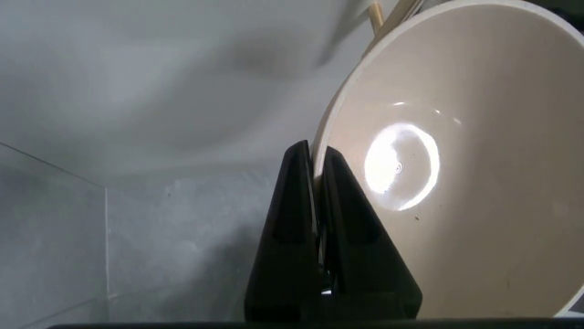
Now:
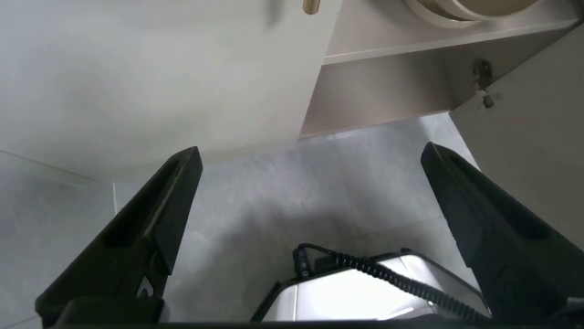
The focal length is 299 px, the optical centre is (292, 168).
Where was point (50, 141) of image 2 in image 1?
[75, 146]
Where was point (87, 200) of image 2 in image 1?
[84, 204]
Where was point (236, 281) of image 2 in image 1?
[226, 292]
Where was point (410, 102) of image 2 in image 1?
hidden
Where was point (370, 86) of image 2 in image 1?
hidden
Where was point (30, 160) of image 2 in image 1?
[44, 162]
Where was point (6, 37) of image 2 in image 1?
[100, 61]
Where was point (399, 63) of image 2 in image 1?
hidden
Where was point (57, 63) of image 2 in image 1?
[128, 83]
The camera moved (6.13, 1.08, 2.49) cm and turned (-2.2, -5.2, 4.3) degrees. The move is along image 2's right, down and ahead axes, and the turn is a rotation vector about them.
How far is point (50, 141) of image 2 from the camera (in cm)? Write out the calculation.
In image 1: (75, 146)
Lens distortion: small
Without the rotation = (75, 146) rotated by (2.2, 5.2, -4.3) degrees = (112, 151)
Disparity in x = 112 - 50 = 62 px
Pixels from centre = 112 - 292 = -180 px
Depth = (focal length * move right - pixels from centre * move ahead) / disparity = (299 * 6.13 - (-180) * 2.49) / 62 = (1832.87 - (-448.2)) / 62 = 2281.07 / 62 = 36.8 cm
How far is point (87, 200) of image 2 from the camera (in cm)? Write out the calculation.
In image 1: (84, 204)
Lens distortion: small
Without the rotation = (84, 204) rotated by (2.2, 5.2, -4.3) degrees = (125, 204)
Disparity in x = 125 - 87 = 38 px
Pixels from centre = 125 - 292 = -167 px
Depth = (focal length * move right - pixels from centre * move ahead) / disparity = (299 * 6.13 - (-167) * 2.49) / 38 = (1832.87 - (-415.83)) / 38 = 2248.7 / 38 = 59.2 cm
